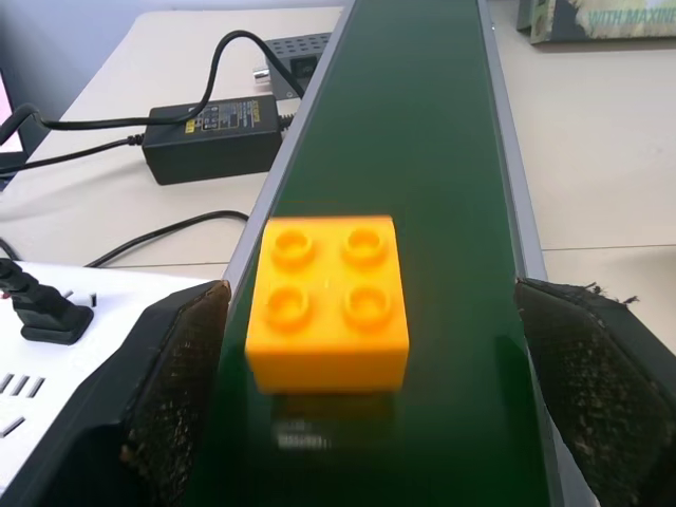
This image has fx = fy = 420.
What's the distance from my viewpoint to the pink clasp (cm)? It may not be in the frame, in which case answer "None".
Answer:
None
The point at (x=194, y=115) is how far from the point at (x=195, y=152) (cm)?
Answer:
2.8
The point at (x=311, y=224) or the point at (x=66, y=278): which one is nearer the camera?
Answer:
point at (x=311, y=224)
